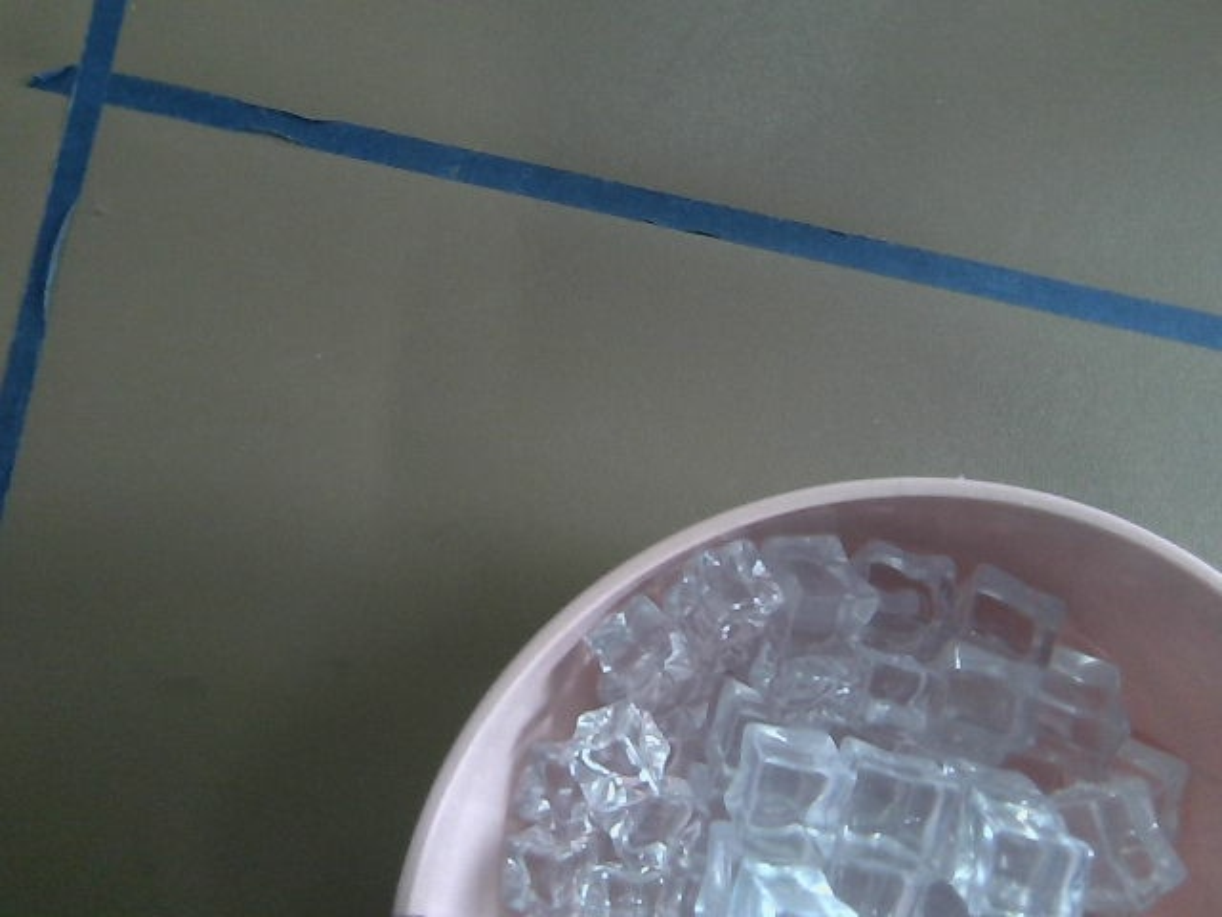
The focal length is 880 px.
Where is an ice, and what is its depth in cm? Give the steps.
Position in the image: (621, 746)
Opposite edges: (573, 773), (662, 734)
Apparent size = sqrt((662 - 573)^2 + (773 - 734)^2) = 97 px
Real size ≈ 2.4 cm
Depth = focal length * real size / apparent size = 880 * 2.4 / 97 = 21.8 cm
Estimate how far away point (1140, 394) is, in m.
0.264
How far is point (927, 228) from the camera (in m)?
0.265
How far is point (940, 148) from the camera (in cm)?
26.5
